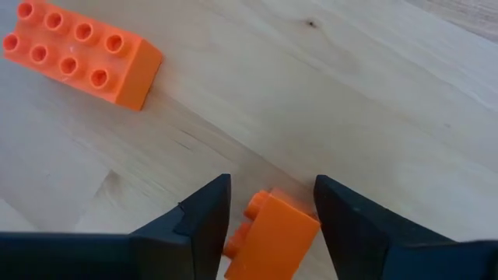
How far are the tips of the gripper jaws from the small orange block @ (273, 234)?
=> 2.9 cm.
